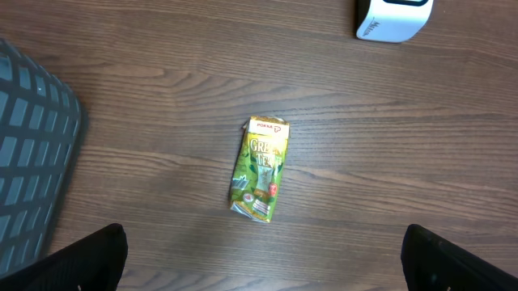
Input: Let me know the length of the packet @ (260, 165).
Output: About 0.132 m.
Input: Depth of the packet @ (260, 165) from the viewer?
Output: About 0.339 m.
